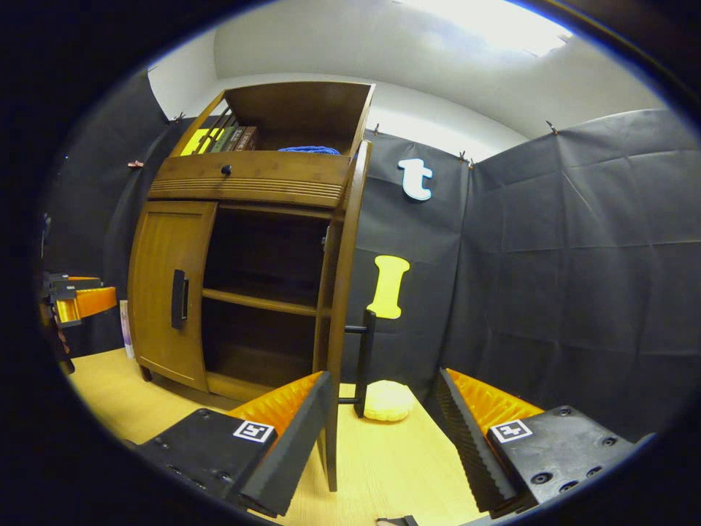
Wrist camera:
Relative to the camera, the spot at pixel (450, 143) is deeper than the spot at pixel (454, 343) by 24.2 centimeters.
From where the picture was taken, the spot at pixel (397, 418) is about 52.0 centimeters away.
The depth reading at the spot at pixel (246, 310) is 73.2 centimeters.
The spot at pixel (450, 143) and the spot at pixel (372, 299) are 118.9 centimeters apart.
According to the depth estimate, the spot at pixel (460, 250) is 108.4 centimeters from the camera.
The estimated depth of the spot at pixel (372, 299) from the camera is 105.8 centimeters.
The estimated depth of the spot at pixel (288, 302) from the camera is 49.3 centimeters.
